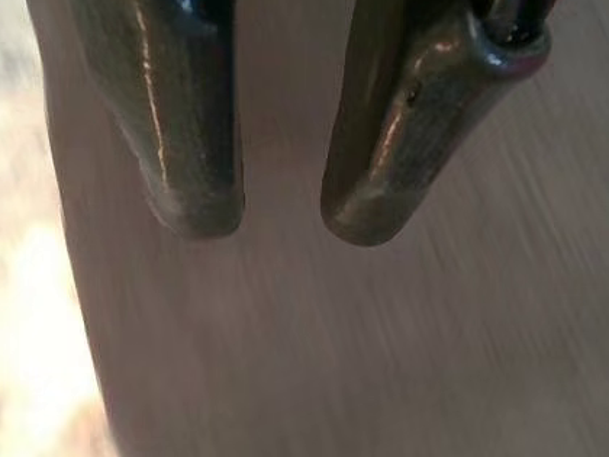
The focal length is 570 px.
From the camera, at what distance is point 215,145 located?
6.8cm

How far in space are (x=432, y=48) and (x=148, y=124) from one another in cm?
3.1

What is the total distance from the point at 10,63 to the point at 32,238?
23.9 cm

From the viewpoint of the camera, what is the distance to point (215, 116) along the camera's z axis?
0.07m

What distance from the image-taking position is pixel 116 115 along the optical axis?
0.06m

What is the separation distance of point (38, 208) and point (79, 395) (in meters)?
0.30

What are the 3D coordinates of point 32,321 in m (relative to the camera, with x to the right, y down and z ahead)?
(-0.406, 0.139, 0.836)

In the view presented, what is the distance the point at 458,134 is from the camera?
67 mm

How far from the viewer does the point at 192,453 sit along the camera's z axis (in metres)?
0.21

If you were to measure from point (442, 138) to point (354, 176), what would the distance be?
0.02 meters

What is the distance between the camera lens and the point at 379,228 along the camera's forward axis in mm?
89

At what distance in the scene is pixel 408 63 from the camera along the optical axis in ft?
0.20

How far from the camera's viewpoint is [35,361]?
2.808ft

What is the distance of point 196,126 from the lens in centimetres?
6.4

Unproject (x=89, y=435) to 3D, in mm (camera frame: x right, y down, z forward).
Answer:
(-345, 333, 895)

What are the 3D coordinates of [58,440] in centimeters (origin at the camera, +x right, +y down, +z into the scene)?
(-39.9, 34.3, 90.3)
